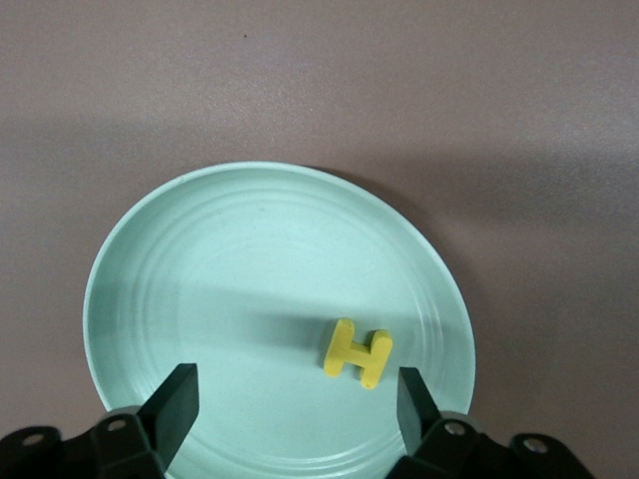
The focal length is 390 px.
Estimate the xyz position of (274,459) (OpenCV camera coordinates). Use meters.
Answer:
(-0.029, 0.128, 0.229)

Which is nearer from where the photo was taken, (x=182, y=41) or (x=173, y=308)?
(x=182, y=41)

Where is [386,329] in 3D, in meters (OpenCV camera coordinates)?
(0.034, 0.045, 0.203)

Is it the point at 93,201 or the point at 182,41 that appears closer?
the point at 182,41

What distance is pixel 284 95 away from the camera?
0.186m

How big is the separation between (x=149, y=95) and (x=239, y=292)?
0.112 meters

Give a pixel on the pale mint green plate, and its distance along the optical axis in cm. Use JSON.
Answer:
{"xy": [249, 289], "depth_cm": 21.0}

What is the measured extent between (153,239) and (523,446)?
0.597 ft

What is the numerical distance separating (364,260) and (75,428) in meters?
0.227

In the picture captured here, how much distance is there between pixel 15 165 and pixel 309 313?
184mm

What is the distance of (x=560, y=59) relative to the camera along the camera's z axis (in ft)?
0.546

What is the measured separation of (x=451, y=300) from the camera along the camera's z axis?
0.172 meters

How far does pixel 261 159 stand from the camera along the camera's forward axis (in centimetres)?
19.5

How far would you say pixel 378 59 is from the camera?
0.176 meters

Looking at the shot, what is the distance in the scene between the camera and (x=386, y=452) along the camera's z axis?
0.692 ft

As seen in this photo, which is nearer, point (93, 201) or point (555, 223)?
point (555, 223)

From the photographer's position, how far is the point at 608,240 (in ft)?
0.596

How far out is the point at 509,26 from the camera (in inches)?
6.54
